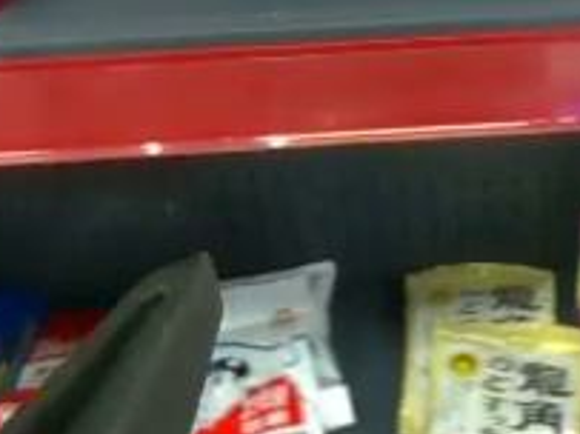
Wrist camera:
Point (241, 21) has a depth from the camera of 397mm.
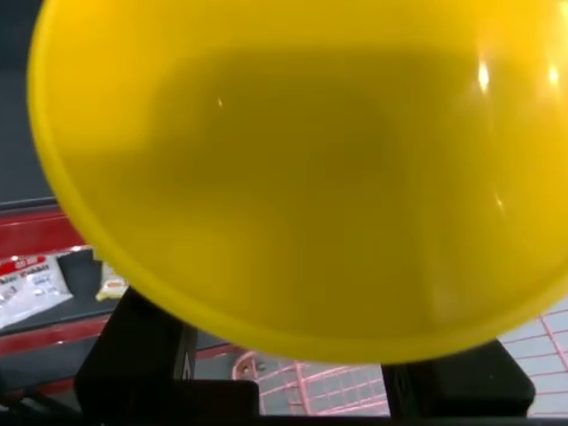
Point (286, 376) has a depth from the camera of 1124mm.
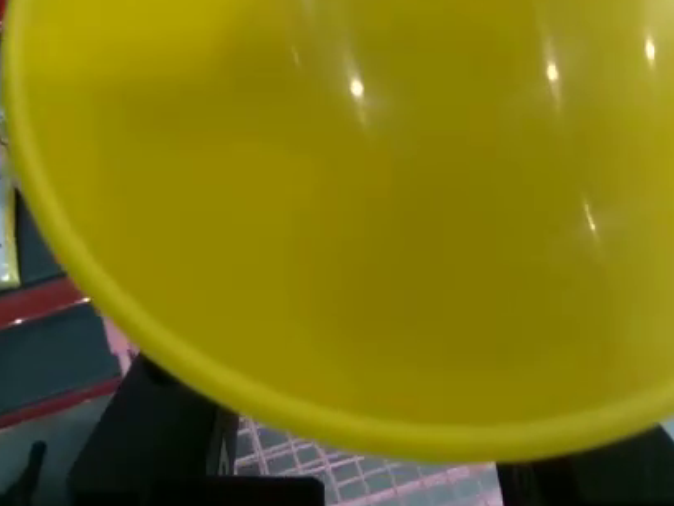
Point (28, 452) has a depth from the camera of 953mm.
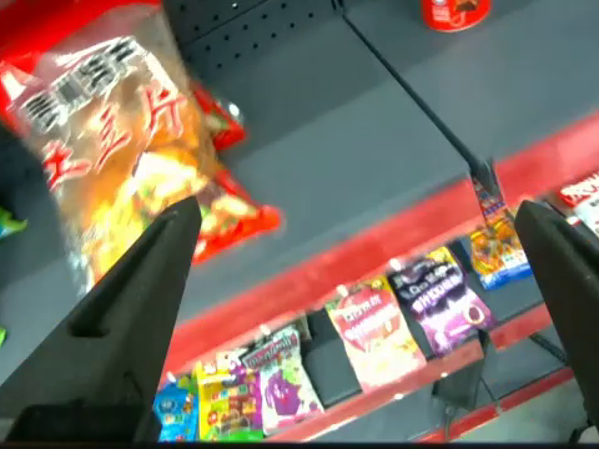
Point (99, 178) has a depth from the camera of 345mm.
